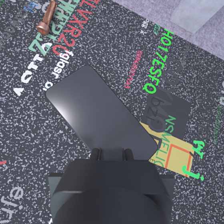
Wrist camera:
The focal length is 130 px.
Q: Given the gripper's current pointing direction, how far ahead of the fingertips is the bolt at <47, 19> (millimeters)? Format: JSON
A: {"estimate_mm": 72}
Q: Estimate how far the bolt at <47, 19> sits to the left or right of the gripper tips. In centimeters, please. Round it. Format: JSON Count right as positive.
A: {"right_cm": -9}
